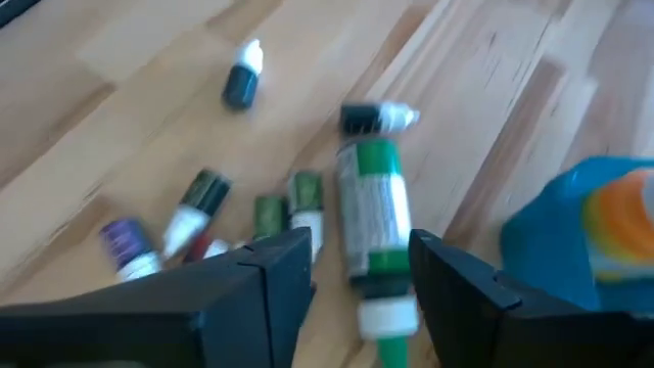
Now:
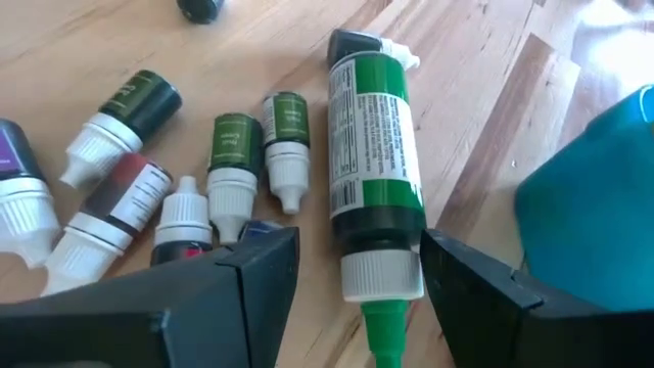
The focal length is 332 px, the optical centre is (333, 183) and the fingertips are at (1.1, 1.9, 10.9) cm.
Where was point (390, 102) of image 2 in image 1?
[386, 181]
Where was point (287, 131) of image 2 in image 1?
[306, 203]
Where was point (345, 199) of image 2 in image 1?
[356, 263]
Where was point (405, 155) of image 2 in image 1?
[398, 224]
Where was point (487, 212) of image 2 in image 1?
[478, 244]
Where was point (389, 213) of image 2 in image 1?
[389, 272]
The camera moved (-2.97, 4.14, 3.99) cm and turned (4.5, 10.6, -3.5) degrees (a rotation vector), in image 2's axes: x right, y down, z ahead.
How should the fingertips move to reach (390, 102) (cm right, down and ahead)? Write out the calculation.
Match in image 1: (386, 181)
Lens distortion: small
With the camera's turn undone = (386, 181) rotated by (-4.5, -10.6, 3.5) degrees = (323, 208)
Shift in y = 208 - 102 = 106 px
Pixels from centre = 208 - 183 = 25 px
Depth = (focal length * move down - pixels from centre * move ahead) / shift = (332 * 4.14 - 25 * 3.99) / 106 = (1374.48 - 99.75) / 106 = 1274.73 / 106 = 12.0 cm
Right of the camera = (x - centre x) * depth / focal length = (390 - 333) * 12.0 / 332 = 2.1 cm
Down from the camera = (y - centre y) * depth / focal length = (102 - 183) * 12.0 / 332 = -2.9 cm
Offset = (right, down, depth) - fingertips = (2.1, -2.9, 12.0) - (1.1, 1.9, 10.9) = (1.0, -4.8, 1.1) cm
Would closing now pinch that exact spot? no
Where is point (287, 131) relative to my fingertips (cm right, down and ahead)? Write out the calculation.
Match in image 1: (306, 203)
Lens distortion: small
With the camera's turn undone = (306, 203) rotated by (-4.5, -10.6, 3.5) degrees = (240, 227)
Shift in y = 227 - 131 = 96 px
Pixels from centre = 227 - 183 = 44 px
Depth = (focal length * move down - pixels from centre * move ahead) / shift = (332 * 4.14 - 44 * 3.99) / 96 = (1374.48 - 175.56) / 96 = 1198.92 / 96 = 12.5 cm
Right of the camera = (x - centre x) * depth / focal length = (287 - 333) * 12.5 / 332 = -1.7 cm
Down from the camera = (y - centre y) * depth / focal length = (131 - 183) * 12.5 / 332 = -2.0 cm
Offset = (right, down, depth) - fingertips = (-1.7, -2.0, 12.5) - (1.1, 1.9, 10.9) = (-2.8, -3.9, 1.6) cm
Would closing now pinch that exact spot? no
